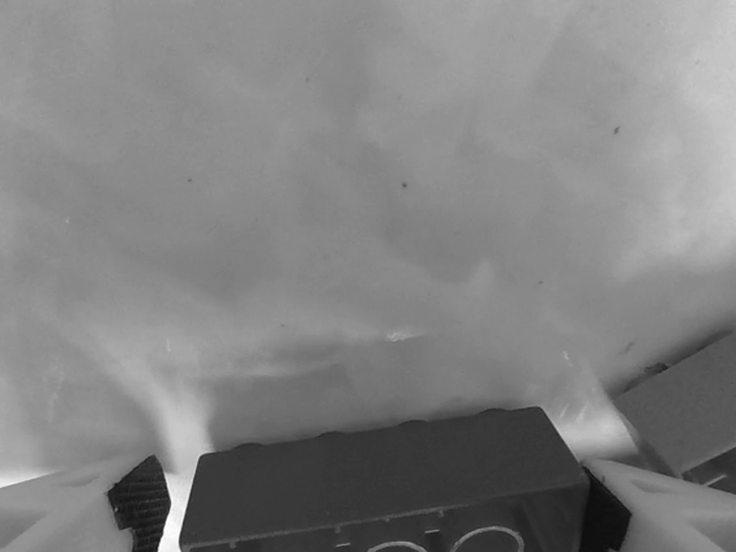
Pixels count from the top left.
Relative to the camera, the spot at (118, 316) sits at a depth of 83 mm.
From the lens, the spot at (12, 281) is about 78 mm away.
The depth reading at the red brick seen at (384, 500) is 79 mm.
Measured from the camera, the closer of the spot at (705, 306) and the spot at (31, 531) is the spot at (31, 531).
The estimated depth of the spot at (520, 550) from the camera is 82 mm.
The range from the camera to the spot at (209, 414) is 92 mm.
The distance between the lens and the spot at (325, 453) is 90 mm.
